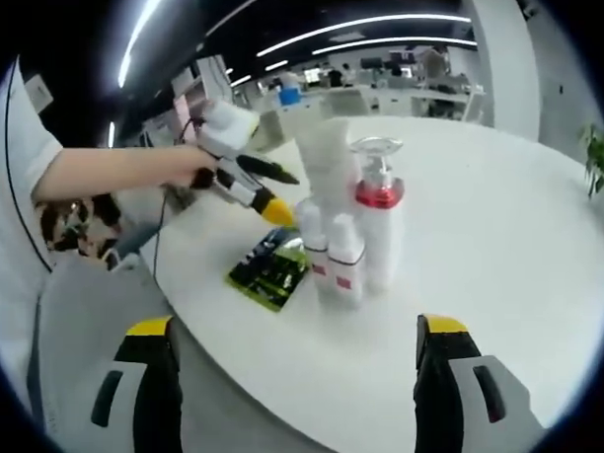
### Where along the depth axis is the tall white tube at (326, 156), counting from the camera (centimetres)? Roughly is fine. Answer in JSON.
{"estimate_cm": 18}

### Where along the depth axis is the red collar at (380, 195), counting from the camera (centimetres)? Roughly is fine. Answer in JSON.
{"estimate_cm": 16}

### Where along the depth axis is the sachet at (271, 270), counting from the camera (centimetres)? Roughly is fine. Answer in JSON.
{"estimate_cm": 30}

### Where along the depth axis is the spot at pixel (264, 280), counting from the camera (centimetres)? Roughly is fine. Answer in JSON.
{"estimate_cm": 29}

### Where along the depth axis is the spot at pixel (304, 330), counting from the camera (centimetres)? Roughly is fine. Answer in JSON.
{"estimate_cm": 21}

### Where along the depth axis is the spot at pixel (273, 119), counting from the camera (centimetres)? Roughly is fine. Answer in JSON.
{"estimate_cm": 294}

